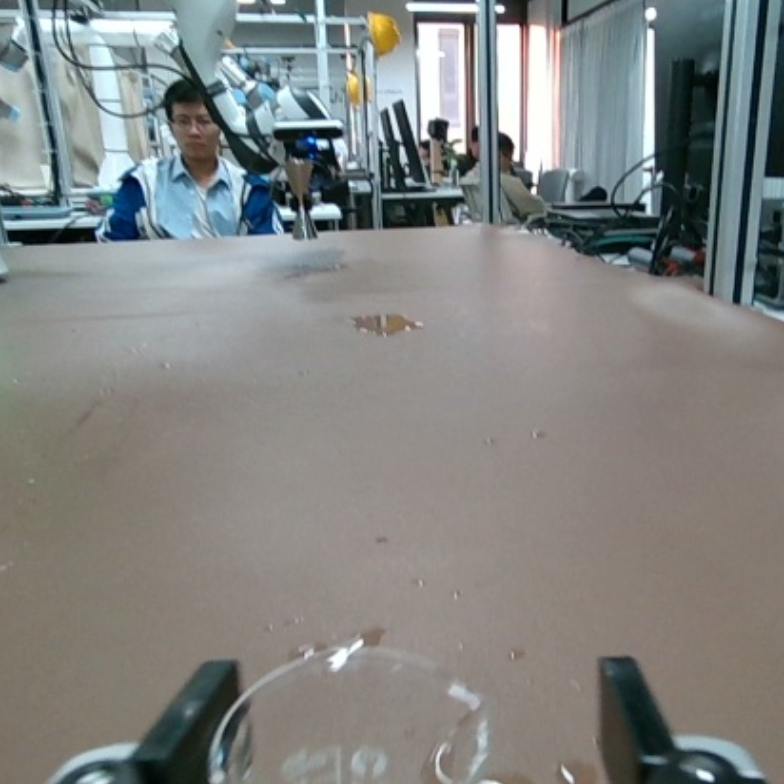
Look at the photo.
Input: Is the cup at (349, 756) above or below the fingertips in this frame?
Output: In the frame, the cup at (349, 756) is below the fingertips.
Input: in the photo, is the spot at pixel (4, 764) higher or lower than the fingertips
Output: In the photo, the spot at pixel (4, 764) appears lower than the fingertips.
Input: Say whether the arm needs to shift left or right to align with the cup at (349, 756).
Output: The cup at (349, 756) is positioned to the gripper's left.
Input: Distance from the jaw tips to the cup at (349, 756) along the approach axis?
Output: Projected onto the approach axis, the distance from the fingertips to the cup at (349, 756) comes to 40 millimetres.
